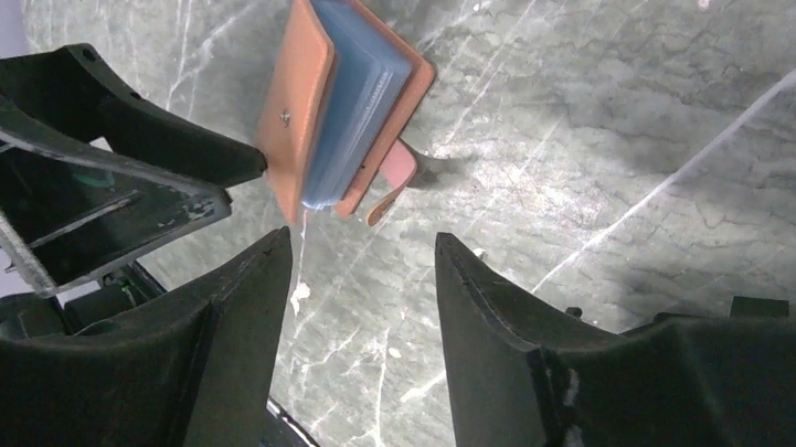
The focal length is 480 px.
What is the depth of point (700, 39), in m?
0.151
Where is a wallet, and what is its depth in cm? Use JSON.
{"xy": [352, 77], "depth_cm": 21.7}
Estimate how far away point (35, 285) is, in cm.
20.2
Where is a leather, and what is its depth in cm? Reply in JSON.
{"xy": [304, 65], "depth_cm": 21.1}
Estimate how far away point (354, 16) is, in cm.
22.7
